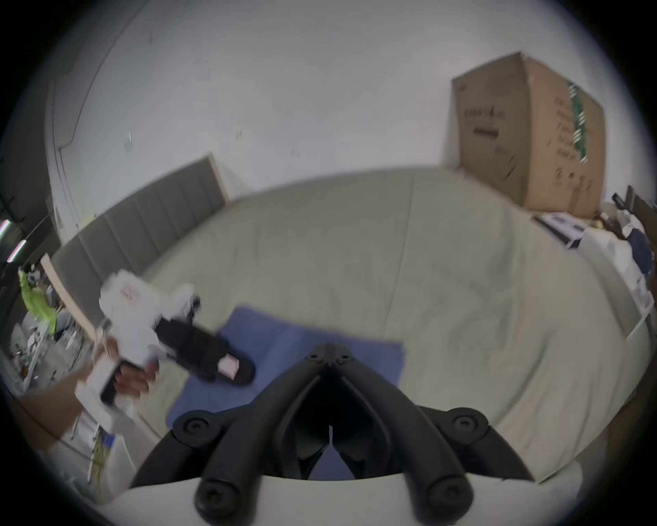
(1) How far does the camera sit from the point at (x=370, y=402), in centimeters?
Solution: Roughly 5.8 centimeters.
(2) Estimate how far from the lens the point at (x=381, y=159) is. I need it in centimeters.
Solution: I'd say 93.6 centimeters.
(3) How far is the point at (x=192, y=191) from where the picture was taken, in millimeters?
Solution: 926 millimeters, roughly.
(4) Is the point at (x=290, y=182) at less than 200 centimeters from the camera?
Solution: yep
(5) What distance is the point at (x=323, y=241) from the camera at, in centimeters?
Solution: The point at (x=323, y=241) sits about 44.3 centimeters away.
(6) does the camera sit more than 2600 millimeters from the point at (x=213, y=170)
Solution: nope
